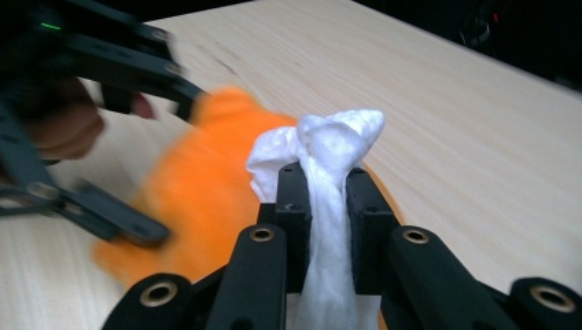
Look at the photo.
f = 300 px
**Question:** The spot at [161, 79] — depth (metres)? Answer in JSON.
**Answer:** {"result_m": 0.148}

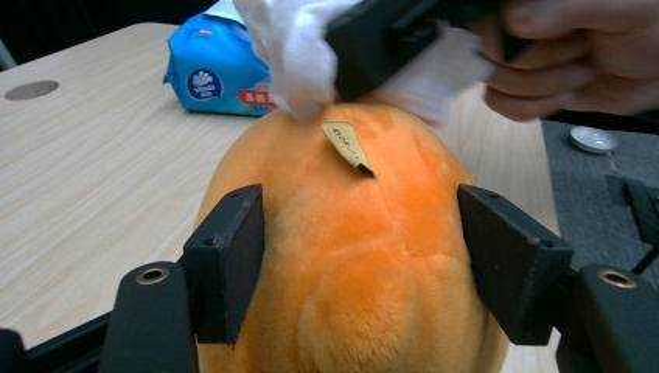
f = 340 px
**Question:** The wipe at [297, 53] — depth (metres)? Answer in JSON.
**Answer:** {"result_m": 0.091}

